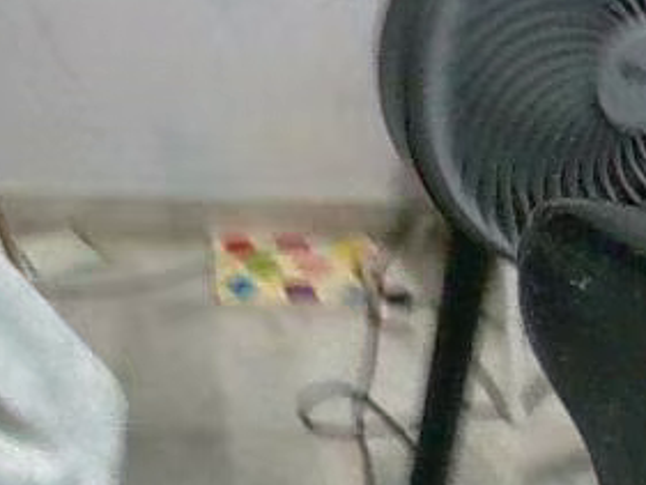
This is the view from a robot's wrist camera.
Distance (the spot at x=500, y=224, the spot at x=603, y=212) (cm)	47.5
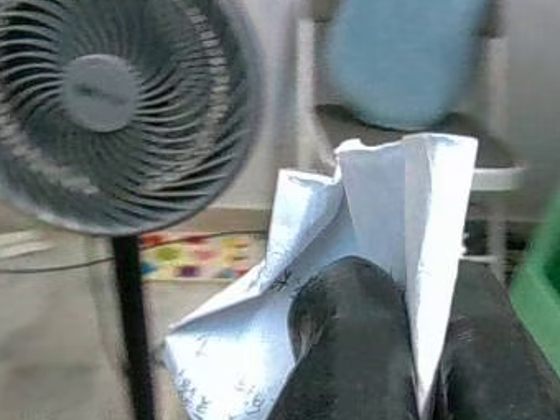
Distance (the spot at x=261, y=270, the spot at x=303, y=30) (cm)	122.9
